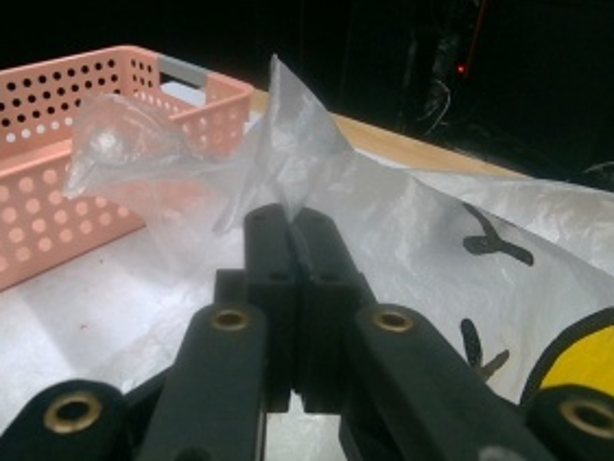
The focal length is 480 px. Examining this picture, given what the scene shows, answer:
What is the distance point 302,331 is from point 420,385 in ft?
0.087

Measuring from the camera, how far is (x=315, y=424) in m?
0.220

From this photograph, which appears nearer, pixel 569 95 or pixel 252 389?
pixel 252 389

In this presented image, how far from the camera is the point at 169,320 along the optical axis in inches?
10.90

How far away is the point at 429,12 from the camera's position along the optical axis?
73.09 inches

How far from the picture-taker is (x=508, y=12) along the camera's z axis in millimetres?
1748

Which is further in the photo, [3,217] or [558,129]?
[558,129]

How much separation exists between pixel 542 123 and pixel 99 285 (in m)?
1.730

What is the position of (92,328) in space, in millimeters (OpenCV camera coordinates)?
(-127, 58, 268)

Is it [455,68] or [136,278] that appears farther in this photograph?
[455,68]

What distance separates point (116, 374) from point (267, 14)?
1.320 m

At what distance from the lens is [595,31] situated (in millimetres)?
1500

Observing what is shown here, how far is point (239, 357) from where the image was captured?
0.064 meters

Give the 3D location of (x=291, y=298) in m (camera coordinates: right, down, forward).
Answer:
(-0.003, 0.012, 0.082)

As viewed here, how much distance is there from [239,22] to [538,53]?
100.6cm

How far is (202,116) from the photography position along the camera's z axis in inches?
13.71

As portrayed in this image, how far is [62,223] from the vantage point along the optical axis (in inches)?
11.67

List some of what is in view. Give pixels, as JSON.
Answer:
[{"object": "bag", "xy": [394, 221]}]
